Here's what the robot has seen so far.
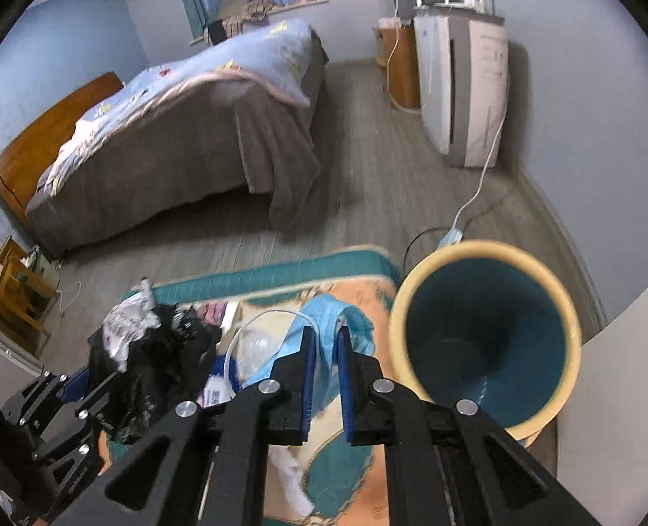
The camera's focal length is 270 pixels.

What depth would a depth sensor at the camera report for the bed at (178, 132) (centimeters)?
62.7 cm

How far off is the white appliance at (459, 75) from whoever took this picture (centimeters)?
59.1 cm

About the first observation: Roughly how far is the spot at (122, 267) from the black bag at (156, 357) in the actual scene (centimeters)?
106.3 cm

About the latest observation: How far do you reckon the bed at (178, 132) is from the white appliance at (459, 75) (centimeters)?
86.4 cm

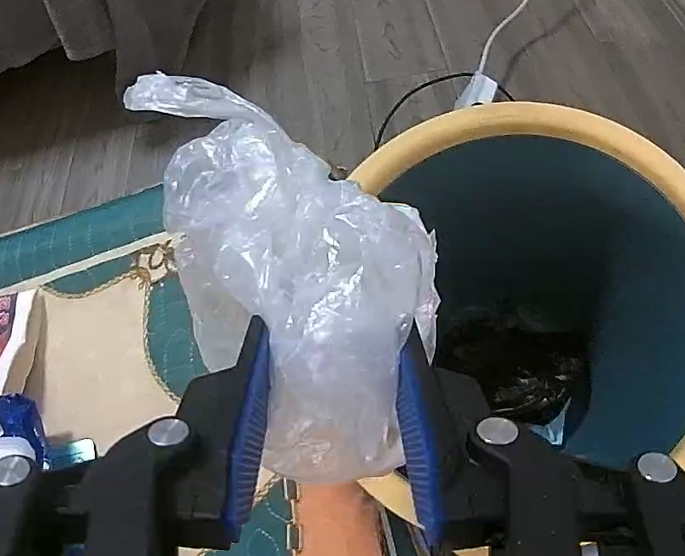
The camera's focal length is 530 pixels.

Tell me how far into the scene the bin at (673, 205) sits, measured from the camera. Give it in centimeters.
27.5 cm

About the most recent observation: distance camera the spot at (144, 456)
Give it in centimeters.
7.4 cm

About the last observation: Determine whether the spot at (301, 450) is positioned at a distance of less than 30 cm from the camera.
yes

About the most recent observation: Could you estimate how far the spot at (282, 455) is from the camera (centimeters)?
12.2 cm

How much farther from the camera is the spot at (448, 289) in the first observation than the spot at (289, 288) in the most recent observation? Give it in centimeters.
24.3 cm

